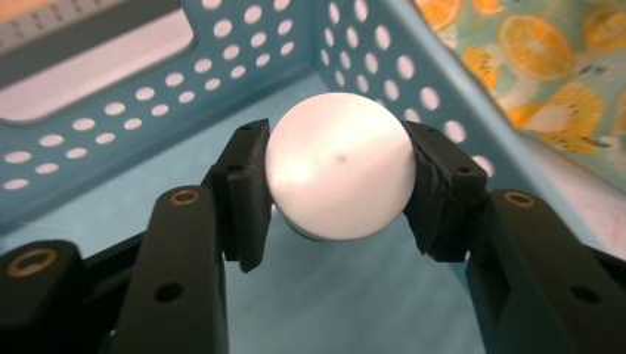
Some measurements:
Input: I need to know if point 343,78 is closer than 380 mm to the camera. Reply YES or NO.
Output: YES
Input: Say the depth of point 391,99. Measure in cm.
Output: I'd estimate 13.5 cm.
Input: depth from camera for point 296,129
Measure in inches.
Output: Depth: 3.2 in.
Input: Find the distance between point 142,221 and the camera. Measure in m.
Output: Roughly 0.165 m.
